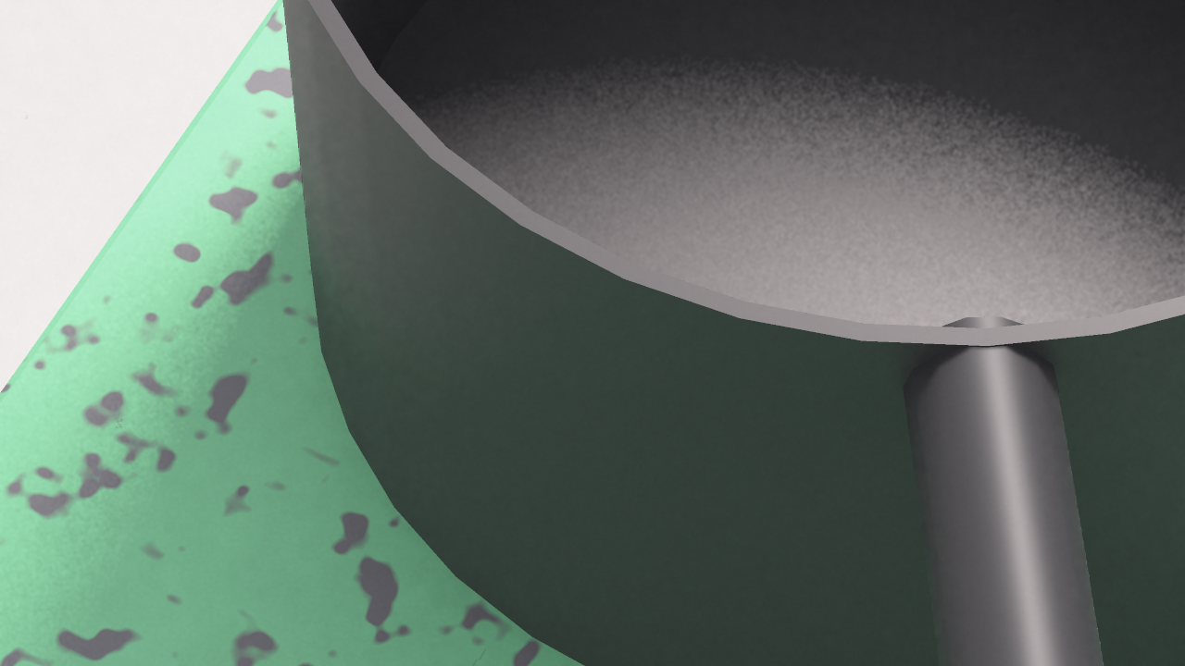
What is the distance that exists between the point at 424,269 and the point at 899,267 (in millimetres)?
126

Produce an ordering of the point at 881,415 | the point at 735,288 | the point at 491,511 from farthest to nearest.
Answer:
the point at 735,288, the point at 491,511, the point at 881,415

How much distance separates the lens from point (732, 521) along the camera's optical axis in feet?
2.384

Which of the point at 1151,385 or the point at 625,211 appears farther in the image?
the point at 625,211

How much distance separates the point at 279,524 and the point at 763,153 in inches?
4.31

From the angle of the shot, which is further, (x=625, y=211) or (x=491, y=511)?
(x=625, y=211)

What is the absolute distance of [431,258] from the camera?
720mm

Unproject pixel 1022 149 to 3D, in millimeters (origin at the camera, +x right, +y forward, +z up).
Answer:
(74, 839, 32)

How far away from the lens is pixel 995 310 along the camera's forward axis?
2.688 feet

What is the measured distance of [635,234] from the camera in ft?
2.716

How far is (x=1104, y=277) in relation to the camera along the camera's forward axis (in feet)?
2.702

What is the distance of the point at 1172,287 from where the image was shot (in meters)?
0.823

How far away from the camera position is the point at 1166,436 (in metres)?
0.710

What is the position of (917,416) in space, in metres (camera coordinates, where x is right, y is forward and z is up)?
(0.045, 0.679, -0.012)

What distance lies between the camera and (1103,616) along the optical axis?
75.1 cm

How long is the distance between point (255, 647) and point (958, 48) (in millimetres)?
169

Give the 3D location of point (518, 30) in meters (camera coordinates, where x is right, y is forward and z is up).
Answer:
(-0.013, 0.853, 0.053)

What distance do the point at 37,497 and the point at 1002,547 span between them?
0.208 metres

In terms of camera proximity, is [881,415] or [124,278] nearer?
[881,415]

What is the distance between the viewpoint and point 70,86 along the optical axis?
5.344ft

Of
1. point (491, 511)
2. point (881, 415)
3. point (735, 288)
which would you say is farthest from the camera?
point (735, 288)

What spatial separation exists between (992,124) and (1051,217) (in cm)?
2.2

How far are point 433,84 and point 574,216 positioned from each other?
0.037 meters
